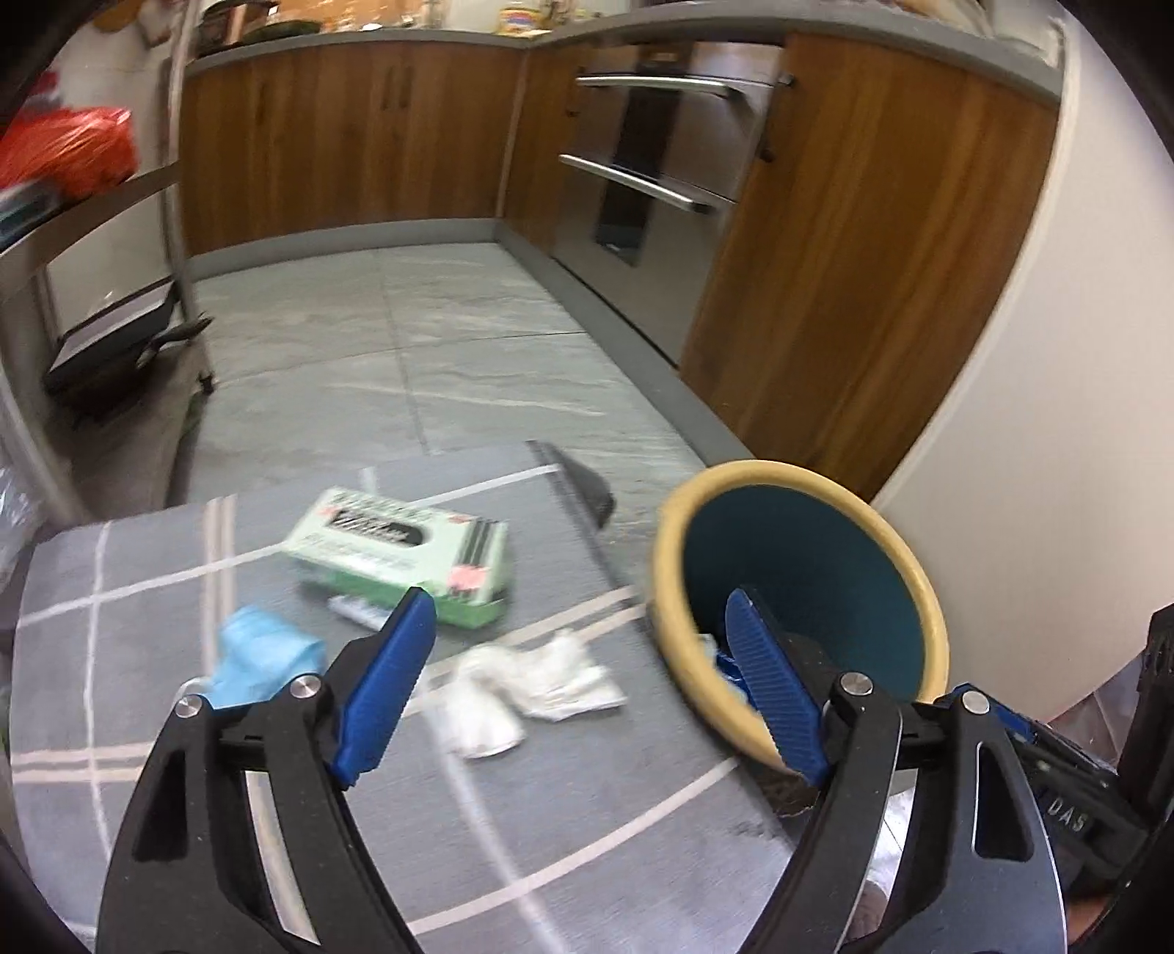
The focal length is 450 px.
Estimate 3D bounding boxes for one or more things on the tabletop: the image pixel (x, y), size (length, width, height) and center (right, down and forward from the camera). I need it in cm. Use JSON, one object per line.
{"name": "crumpled white tissue", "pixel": [558, 680], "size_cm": [9.5, 5.2, 1.6], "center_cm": [-3.1, 11.2, 21.7]}
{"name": "green cardboard box", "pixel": [373, 548], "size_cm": [13.3, 7.0, 3.1], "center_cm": [-11.0, 4.7, 25.1]}

